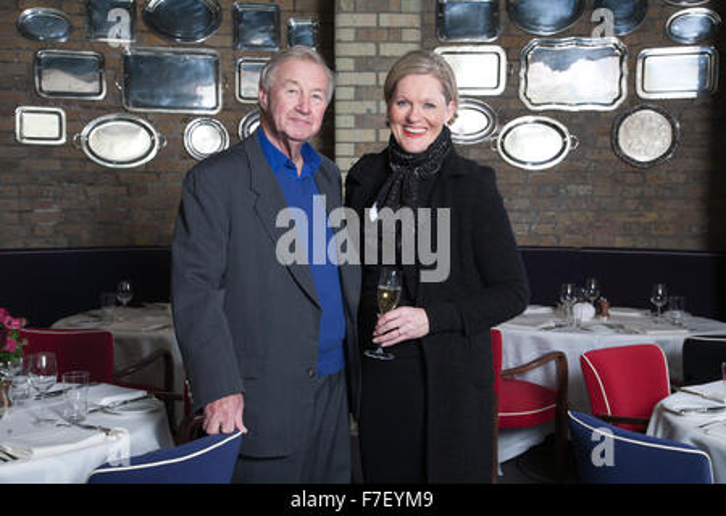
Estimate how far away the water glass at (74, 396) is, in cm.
179.4
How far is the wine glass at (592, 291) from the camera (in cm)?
379.3
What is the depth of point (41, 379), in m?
1.977
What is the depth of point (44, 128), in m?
4.543
